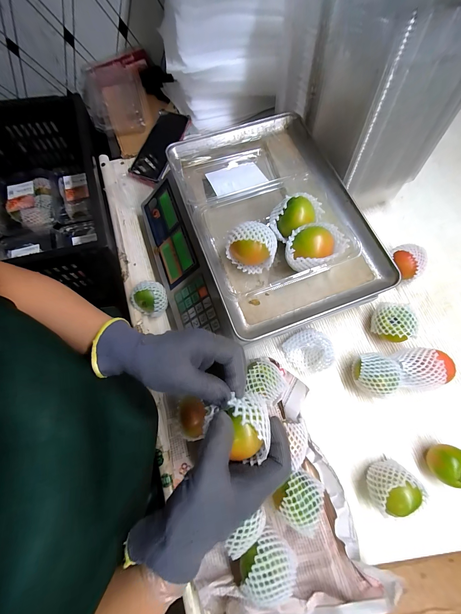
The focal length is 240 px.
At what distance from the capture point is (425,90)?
0.287 metres

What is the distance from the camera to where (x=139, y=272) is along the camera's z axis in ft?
1.522

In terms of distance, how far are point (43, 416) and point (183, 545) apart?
14.9 cm

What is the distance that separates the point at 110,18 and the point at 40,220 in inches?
27.43

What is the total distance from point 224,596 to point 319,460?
197 millimetres

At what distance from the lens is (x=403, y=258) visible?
40.0cm

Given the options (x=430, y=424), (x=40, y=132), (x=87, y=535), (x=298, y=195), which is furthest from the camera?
(x=40, y=132)

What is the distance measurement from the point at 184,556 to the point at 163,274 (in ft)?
1.186

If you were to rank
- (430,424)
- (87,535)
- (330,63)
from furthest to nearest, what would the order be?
(430,424), (330,63), (87,535)

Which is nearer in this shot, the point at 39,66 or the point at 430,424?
the point at 430,424

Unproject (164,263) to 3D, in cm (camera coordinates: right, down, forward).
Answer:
(-11.8, -7.8, 42.4)

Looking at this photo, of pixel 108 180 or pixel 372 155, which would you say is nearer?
pixel 372 155

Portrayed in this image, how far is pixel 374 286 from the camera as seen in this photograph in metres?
0.309

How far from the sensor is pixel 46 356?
0.209 meters

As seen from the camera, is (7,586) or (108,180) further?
(108,180)

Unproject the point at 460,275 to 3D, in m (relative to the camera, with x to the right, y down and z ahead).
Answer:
(0.438, -0.061, 0.450)

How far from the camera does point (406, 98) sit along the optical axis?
0.946 feet

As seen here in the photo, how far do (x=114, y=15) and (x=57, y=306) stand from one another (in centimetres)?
100.1

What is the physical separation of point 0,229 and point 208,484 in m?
0.804

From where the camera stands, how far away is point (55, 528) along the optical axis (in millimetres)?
160

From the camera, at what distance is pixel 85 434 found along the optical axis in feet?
0.677

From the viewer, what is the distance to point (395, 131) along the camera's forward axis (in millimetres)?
323

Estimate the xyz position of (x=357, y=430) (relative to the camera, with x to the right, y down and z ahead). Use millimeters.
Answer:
(203, 198, 378)
